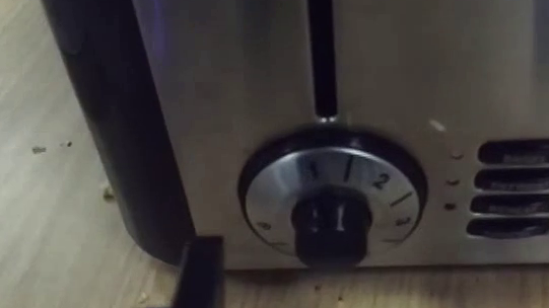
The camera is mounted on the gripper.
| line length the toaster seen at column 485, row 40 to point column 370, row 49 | 25 mm |
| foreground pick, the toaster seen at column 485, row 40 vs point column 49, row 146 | the toaster seen at column 485, row 40 |
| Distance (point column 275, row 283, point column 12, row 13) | 209 mm |
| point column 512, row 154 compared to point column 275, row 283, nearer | point column 512, row 154 |
